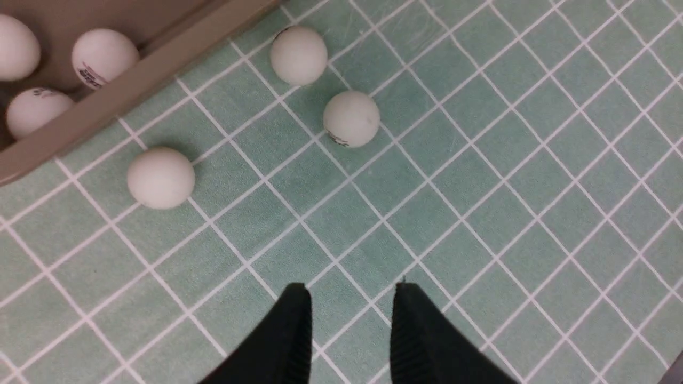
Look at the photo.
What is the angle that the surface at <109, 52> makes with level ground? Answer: about 36 deg
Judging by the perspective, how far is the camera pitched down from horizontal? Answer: about 75 deg
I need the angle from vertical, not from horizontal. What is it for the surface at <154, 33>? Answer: about 89 deg
